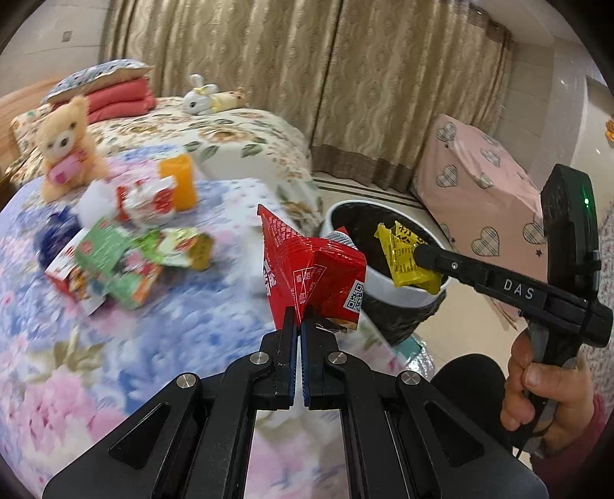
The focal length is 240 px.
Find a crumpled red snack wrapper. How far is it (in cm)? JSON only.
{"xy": [311, 273], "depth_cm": 11.2}
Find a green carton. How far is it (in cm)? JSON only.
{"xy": [115, 265], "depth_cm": 17.1}
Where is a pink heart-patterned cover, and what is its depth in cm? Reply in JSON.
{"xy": [480, 180], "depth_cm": 110.3}
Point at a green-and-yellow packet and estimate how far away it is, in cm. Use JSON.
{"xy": [180, 246], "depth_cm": 22.8}
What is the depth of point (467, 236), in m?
1.233
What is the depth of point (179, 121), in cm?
72.7
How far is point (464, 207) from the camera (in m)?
1.253
